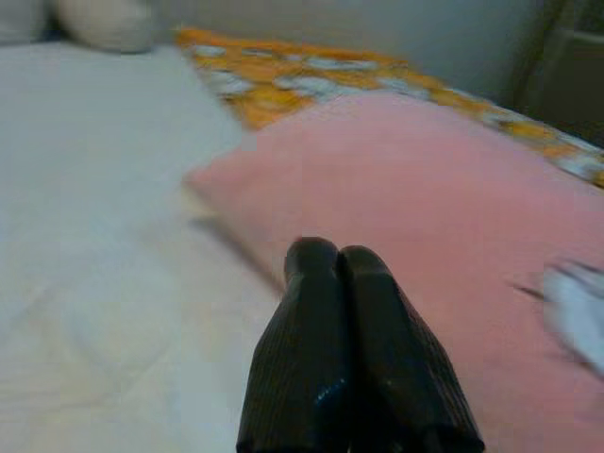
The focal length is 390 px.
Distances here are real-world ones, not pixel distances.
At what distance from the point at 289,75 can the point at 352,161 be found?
0.71 m

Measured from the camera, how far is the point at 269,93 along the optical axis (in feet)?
2.56

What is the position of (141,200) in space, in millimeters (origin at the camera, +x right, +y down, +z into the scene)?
(-174, -29, 414)

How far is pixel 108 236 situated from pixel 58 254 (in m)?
0.04

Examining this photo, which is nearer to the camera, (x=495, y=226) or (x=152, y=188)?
(x=495, y=226)

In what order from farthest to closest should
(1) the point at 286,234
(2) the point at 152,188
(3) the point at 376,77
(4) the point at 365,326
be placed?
(3) the point at 376,77 > (2) the point at 152,188 > (1) the point at 286,234 > (4) the point at 365,326

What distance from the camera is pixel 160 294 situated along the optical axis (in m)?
0.31

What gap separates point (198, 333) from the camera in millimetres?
291

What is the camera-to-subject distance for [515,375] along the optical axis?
19.4 cm

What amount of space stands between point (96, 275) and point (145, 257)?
0.04 m

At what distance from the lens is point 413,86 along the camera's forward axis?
1081 mm

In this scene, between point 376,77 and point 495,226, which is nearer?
point 495,226

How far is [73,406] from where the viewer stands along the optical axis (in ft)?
0.76

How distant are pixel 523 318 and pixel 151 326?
245mm

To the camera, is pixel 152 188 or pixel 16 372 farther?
pixel 152 188

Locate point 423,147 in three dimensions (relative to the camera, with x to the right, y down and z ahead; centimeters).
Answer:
(8.8, -5.9, 28.8)

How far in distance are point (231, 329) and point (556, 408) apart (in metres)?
0.21

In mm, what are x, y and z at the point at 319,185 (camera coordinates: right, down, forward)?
(11, -31, 290)

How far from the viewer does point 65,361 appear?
0.25 m

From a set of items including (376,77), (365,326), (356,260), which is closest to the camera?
(365,326)

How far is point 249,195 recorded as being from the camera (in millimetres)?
320

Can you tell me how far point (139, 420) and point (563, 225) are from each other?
0.29 metres

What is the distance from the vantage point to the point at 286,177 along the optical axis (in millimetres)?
306
